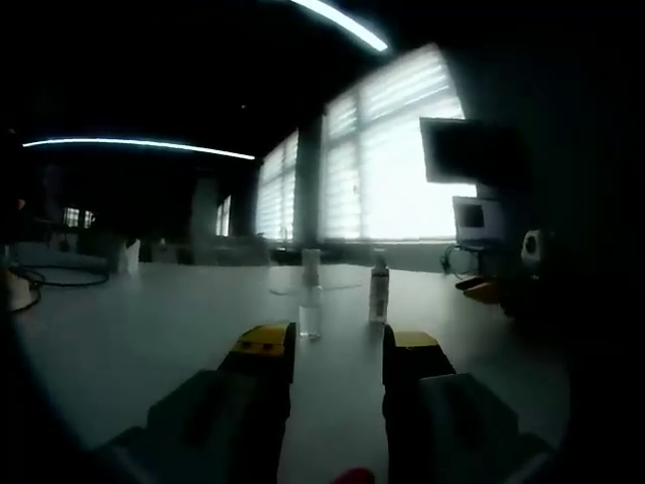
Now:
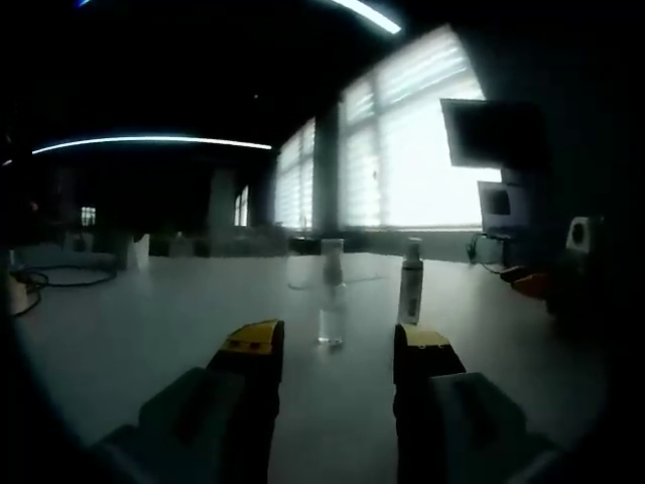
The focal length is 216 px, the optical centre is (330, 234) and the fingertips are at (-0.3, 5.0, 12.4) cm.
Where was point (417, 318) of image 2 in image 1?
[385, 318]
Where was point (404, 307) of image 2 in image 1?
[373, 308]
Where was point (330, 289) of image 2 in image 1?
[308, 292]
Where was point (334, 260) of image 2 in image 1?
[312, 266]
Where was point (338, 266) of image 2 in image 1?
[315, 271]
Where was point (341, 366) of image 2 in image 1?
[320, 364]
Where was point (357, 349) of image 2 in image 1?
[334, 350]
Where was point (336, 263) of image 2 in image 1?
[313, 269]
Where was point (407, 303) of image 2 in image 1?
[375, 304]
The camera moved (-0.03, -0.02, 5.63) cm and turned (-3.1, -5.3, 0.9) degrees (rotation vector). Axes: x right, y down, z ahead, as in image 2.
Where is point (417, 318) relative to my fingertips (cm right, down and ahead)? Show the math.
In image 1: (385, 318)
Lens distortion: too large to triangulate
Estimated depth ~ 27.4 cm
Right of the camera ~ 12.4 cm
Down from the camera ~ 11.9 cm
Offset = (right, down, depth) - fingertips = (12.4, 11.9, 27.4) - (-0.3, 5.0, 12.4) = (12.7, 6.9, 15.0) cm
Between the fingers? no
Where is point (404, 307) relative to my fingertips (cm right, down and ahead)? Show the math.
In image 1: (373, 308)
Lens distortion: too large to triangulate
Estimated depth ~ 27.7 cm
Right of the camera ~ 10.3 cm
Down from the camera ~ 10.1 cm
Offset = (right, down, depth) - fingertips = (10.3, 10.1, 27.7) - (-0.3, 5.0, 12.4) = (10.6, 5.1, 15.3) cm
Between the fingers? no
